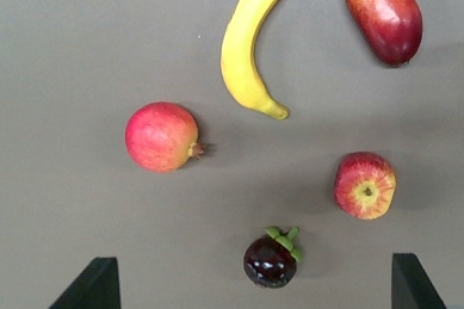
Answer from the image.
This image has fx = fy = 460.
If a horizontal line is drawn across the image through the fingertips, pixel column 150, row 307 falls below it.
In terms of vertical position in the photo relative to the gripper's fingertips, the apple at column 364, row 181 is further up.
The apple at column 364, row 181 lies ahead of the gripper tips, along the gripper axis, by 310 mm.
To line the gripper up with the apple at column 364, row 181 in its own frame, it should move 89 mm to the right and 59 mm down.
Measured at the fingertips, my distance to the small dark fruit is 370 mm.
